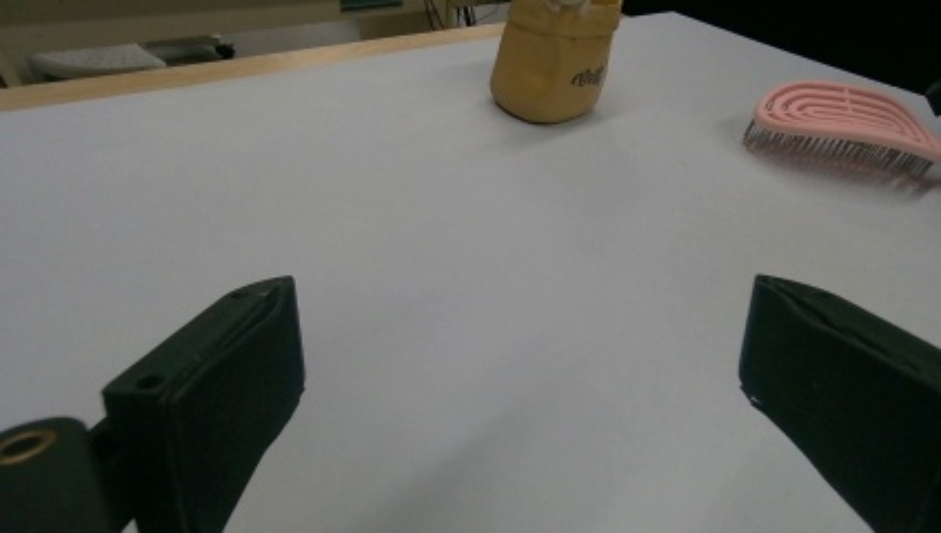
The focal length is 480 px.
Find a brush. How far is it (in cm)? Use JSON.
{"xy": [831, 125], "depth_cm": 31.6}
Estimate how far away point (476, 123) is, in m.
0.337
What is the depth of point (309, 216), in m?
0.241
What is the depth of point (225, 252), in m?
0.217
